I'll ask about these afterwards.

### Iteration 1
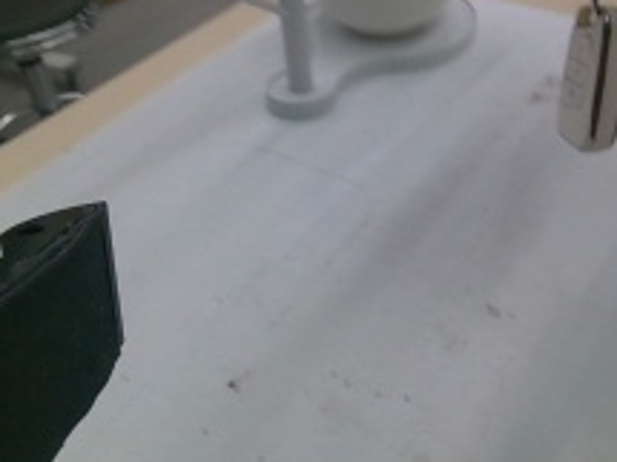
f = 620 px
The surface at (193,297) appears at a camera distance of 36.6 cm.

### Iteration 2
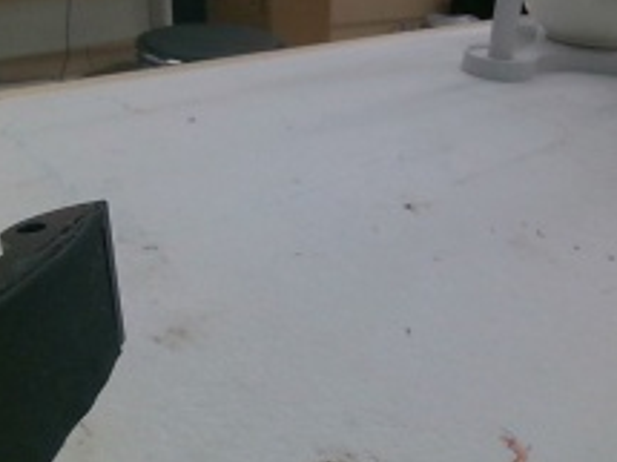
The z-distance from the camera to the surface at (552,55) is 49.8 cm.

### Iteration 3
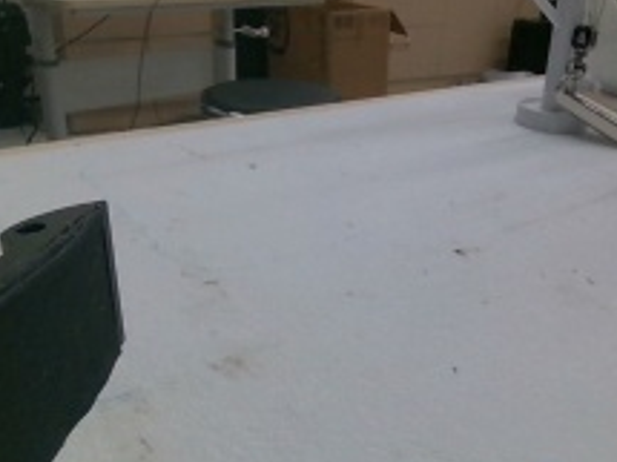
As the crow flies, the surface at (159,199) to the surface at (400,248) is 13.1 cm.
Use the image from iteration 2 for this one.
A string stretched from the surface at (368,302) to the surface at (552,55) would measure 37.8 cm.
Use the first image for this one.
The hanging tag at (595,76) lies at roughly 25.5 cm from the camera.
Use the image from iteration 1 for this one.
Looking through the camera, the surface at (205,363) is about 33.3 cm away.
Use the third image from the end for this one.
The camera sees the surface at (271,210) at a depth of 41.4 cm.
